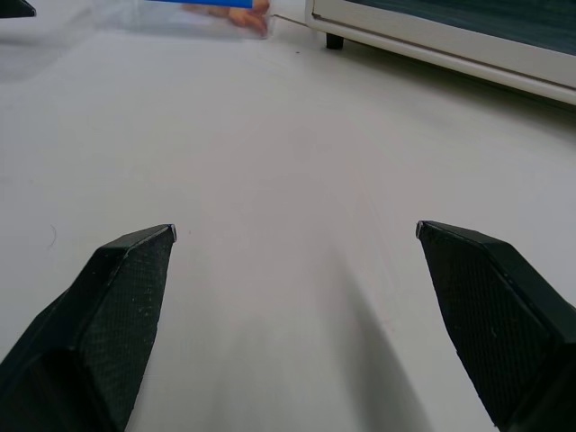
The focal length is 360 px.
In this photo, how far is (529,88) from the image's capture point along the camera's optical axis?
0.25 metres

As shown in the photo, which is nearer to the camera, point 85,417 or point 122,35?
point 85,417

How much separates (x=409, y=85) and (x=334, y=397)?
0.875 feet

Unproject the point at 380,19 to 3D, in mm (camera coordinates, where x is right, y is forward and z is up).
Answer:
(79, 288, 159)

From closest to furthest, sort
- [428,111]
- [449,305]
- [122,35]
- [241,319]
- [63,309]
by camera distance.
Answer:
[63,309] → [449,305] → [241,319] → [428,111] → [122,35]

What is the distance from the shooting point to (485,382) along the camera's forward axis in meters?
0.07

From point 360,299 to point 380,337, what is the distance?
0.053ft

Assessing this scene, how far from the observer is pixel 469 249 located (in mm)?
77

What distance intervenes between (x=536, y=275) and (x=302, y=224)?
10.3 centimetres

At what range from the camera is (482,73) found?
0.26m

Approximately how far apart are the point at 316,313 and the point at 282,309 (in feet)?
0.04

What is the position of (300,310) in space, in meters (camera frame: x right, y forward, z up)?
(0.006, 0.126, -0.035)

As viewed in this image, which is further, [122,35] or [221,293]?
[122,35]

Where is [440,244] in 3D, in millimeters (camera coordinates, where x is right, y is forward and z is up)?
(40, 91, -8)

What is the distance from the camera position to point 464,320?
78 millimetres

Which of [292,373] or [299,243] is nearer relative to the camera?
[292,373]

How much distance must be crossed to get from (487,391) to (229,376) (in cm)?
6.9

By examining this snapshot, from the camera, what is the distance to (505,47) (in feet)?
0.80

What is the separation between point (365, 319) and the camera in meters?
0.12

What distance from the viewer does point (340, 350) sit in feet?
0.38

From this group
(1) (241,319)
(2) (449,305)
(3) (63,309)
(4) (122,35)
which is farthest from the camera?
(4) (122,35)

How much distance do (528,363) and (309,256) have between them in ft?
0.30

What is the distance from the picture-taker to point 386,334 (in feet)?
0.39
